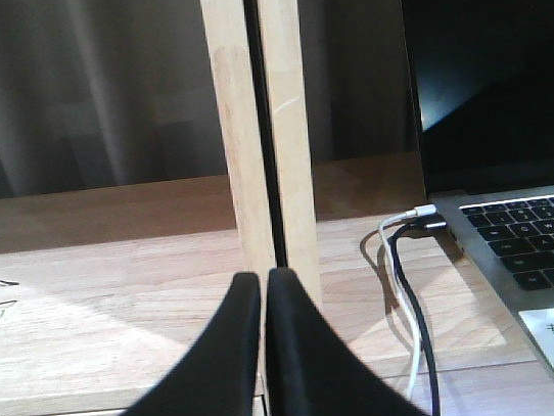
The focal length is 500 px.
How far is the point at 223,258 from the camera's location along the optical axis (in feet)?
1.422

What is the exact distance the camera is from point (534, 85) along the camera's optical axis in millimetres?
457

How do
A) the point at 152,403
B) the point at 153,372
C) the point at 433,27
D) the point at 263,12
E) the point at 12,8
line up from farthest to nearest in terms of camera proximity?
1. the point at 12,8
2. the point at 433,27
3. the point at 153,372
4. the point at 263,12
5. the point at 152,403

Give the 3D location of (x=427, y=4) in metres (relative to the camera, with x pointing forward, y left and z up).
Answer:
(0.451, -0.135, 0.183)

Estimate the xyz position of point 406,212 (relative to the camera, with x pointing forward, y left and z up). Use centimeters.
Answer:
(44.2, -11.1, -0.3)

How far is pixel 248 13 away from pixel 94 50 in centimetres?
41.8

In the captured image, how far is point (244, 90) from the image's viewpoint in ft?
0.763

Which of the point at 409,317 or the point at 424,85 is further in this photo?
the point at 424,85

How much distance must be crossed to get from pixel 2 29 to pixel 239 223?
1.533 ft

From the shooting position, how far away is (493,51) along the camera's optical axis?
45.4 centimetres

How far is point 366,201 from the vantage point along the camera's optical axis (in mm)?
494

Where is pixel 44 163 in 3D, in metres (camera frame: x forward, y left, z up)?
(0.643, 0.299, 0.058)

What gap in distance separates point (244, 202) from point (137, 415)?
197mm

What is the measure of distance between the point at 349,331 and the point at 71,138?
465 mm

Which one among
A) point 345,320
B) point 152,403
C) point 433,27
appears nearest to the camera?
point 152,403

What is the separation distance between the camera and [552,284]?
1.147ft

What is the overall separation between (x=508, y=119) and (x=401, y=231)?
0.151m

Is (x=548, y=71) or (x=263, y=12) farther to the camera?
(x=548, y=71)

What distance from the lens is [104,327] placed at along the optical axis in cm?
37.0

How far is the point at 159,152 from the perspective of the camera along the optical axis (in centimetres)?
66.2

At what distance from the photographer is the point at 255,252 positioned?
27.7cm

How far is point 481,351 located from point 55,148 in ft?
1.787

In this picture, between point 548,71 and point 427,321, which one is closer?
point 427,321
